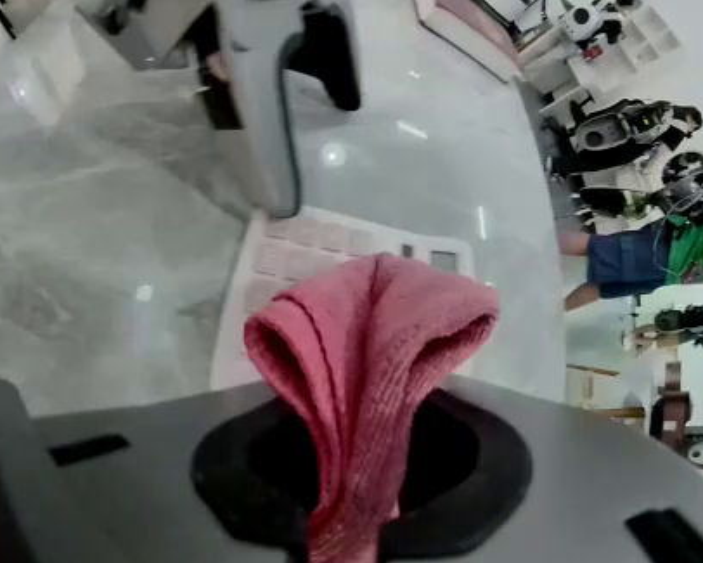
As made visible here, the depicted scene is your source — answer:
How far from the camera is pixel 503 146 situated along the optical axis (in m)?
0.302

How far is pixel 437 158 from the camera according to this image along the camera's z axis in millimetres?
236

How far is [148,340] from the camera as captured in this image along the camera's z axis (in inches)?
4.96

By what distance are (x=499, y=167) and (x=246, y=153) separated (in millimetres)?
316

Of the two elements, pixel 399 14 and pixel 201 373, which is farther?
pixel 399 14

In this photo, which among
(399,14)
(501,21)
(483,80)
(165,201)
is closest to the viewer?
(165,201)

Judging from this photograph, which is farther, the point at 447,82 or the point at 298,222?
the point at 447,82

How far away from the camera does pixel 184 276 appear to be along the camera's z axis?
0.451 feet

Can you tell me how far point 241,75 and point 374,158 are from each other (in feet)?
0.456

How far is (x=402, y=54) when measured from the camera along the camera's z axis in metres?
0.238

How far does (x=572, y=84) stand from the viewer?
6.837ft

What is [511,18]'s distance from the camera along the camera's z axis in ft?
6.302

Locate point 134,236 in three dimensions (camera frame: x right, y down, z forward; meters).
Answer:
(-0.125, -0.021, 0.126)

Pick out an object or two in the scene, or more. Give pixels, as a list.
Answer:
- red cloth (364, 343)

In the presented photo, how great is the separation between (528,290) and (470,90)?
29.1cm

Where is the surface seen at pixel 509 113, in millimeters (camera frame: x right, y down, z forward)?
(268, -277, 335)

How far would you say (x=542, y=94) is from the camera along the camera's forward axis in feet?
8.039

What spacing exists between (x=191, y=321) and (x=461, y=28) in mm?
487
